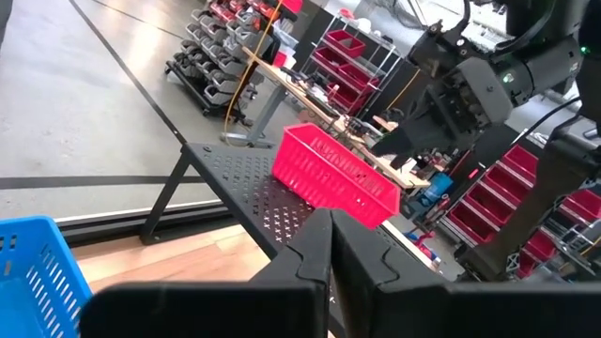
From the blue basket at x=44, y=290, is the gripper toward the right or left edge of the image?
Answer: right
With respect to the picture, does the red basket at x=322, y=172 head down or up to reach the blue basket at x=44, y=290?
Answer: down
To end up at the blue basket at x=44, y=290, should the red basket at x=322, y=172 be nudged left or right?
Answer: left
